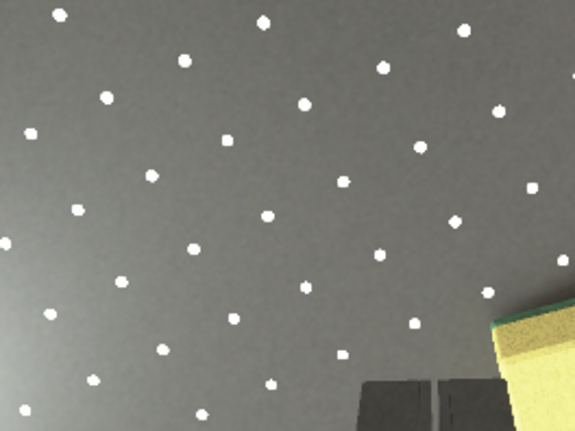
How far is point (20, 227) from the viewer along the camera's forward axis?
31.1cm

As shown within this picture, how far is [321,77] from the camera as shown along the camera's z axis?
0.904 feet

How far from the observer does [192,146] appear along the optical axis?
0.291 metres

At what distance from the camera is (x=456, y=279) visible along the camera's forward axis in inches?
11.34

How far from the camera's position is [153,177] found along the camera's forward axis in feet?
0.973
